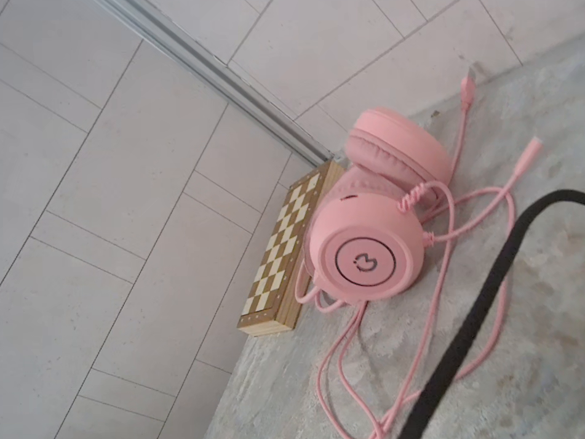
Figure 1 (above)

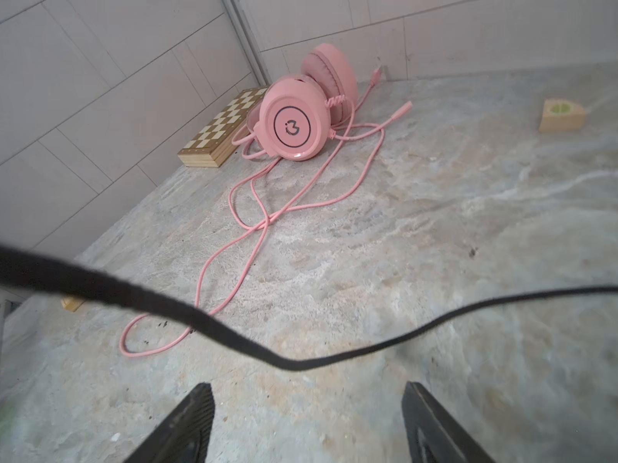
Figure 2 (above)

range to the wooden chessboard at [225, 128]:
0.544 m
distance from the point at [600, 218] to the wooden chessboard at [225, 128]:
0.553 m
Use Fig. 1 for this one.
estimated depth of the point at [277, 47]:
0.617 m
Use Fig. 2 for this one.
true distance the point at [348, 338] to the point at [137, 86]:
0.643 m
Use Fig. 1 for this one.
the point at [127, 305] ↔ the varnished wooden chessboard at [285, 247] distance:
0.244 m
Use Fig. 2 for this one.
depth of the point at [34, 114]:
0.470 m
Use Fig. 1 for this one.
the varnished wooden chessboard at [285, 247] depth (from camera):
0.604 m
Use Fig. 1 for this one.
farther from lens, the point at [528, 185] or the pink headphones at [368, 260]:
the pink headphones at [368, 260]
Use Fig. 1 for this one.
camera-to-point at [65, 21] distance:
0.670 m
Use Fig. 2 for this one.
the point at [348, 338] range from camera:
0.205 m
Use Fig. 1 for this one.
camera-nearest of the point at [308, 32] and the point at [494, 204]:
the point at [494, 204]
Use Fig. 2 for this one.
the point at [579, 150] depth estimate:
0.239 m
